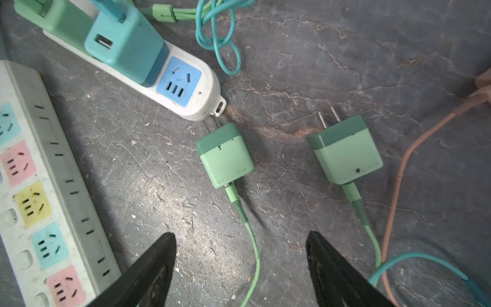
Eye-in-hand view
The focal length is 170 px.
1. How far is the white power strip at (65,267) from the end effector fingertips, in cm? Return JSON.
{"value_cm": 19.0}
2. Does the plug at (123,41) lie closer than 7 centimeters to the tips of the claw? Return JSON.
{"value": false}
